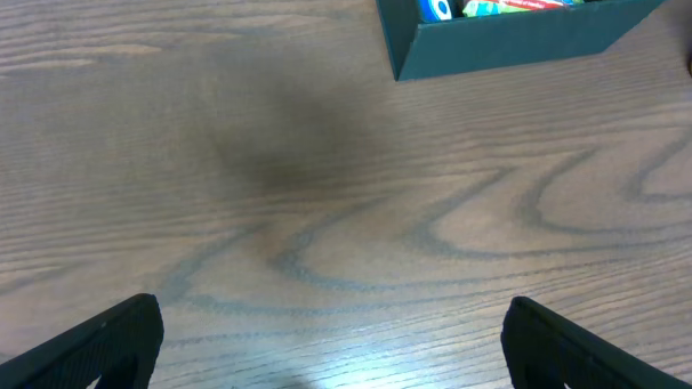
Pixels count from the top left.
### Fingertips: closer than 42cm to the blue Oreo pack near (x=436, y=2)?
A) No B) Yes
B

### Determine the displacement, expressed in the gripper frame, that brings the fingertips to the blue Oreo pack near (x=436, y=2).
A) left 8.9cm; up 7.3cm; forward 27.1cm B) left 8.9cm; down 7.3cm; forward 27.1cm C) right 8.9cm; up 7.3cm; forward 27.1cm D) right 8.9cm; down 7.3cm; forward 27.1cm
C

